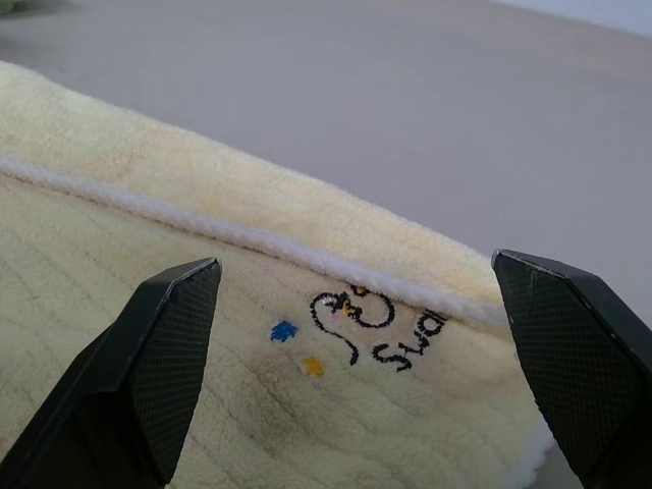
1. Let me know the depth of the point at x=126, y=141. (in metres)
0.218
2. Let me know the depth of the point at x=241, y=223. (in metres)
0.179
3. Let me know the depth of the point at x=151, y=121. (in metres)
0.235
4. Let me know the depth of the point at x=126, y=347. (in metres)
0.062
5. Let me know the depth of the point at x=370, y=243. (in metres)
0.174
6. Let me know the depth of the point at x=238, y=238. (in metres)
0.172
